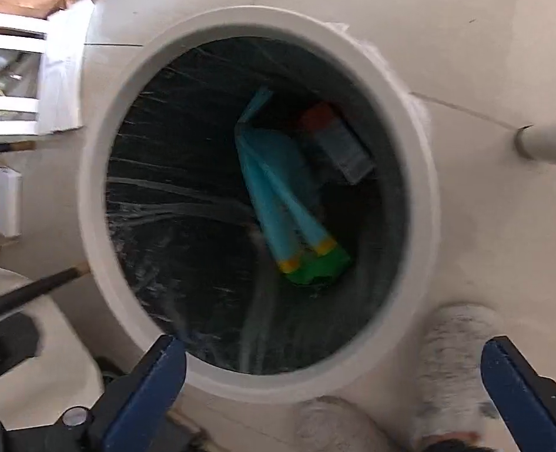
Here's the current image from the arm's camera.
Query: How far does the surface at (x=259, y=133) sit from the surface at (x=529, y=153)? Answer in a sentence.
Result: That's roughly 29.3 cm.
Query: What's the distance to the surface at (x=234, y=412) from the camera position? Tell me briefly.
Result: Close to 55.9 cm.
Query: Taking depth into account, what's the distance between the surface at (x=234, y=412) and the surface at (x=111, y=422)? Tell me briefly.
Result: About 56.3 cm, straight-line.
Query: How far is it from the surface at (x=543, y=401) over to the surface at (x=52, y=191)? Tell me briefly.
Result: About 79.3 cm apart.
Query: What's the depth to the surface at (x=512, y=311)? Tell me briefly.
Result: Somewhere near 37.5 cm.
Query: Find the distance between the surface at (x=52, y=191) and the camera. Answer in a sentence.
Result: The surface at (x=52, y=191) sits about 64.1 cm away.
